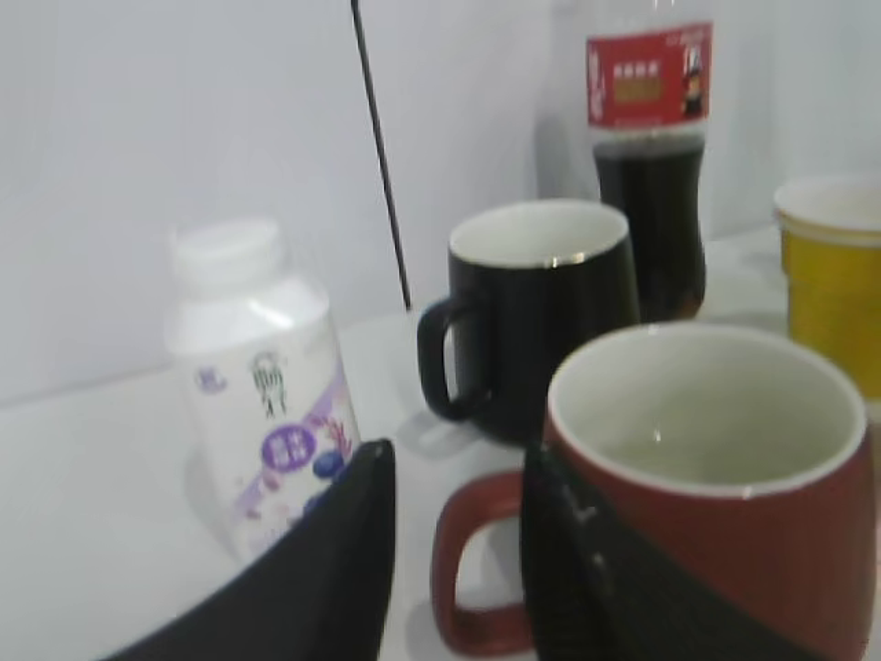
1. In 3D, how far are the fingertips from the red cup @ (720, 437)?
126 mm
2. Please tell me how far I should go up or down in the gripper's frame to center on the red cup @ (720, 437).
down by 41 mm
